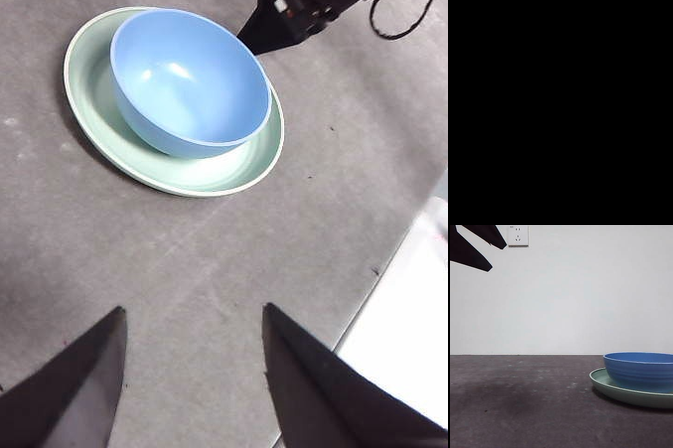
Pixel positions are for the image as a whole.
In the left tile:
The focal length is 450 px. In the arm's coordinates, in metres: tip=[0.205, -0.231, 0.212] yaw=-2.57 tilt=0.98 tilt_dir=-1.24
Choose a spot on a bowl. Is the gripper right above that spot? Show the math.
Bowl: pixel (189, 81)
Where the gripper would land: (96, 423)
Gap right in the image ≈ 0.050 m
Gap up in the image ≈ 0.295 m
Image right, in the arm's axes = (cos(yaw), sin(yaw)) = (cos(-2.57), sin(-2.57)) = (-0.841, -0.541)
Image up, in the arm's axes = (-sin(yaw), cos(yaw)) = (0.541, -0.841)
Move = gap right × image right + gap up × image up = 0.050 × (-0.841, -0.541) + 0.295 × (0.541, -0.841) = (0.118, -0.275) m
Target = tip + move = (0.205, -0.231) + (0.118, -0.275) = (0.323, -0.506) m
Distance to move = √(0.118² + (-0.275)²) = 0.299 m
Lined up (within 0.02 m)? 0.299 ≥ 0.02, so no
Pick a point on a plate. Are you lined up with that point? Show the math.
Plate: pixel (85, 100)
Where the gripper would land: (96, 423)
Gap right in the image ≈ -0.041 m
Gap up in the image ≈ 0.228 m
Image right, in the arm's axes = (cos(yaw), sin(yaw)) = (cos(-2.57), sin(-2.57)) = (-0.841, -0.541)
Image up, in the arm's axes = (-sin(yaw), cos(yaw)) = (0.541, -0.841)
Move = gap right × image right + gap up × image up = -0.041 × (-0.841, -0.541) + 0.228 × (0.541, -0.841) = (0.158, -0.170) m
Target = tip + move = (0.205, -0.231) + (0.158, -0.170) = (0.363, -0.401) m
Distance to move = √(0.158² + (-0.170)²) = 0.232 m
Lined up (within 0.02 m)? 0.232 ≥ 0.02, so no
